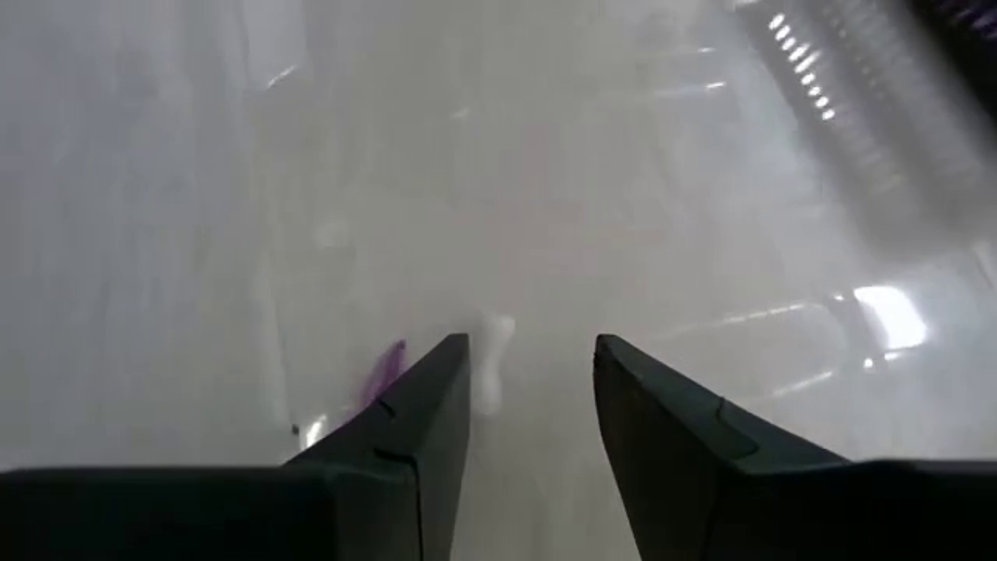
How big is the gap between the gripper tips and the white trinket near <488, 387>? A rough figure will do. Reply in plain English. The white trinket near <488, 387> is located 22 mm from the end effector's fingertips.
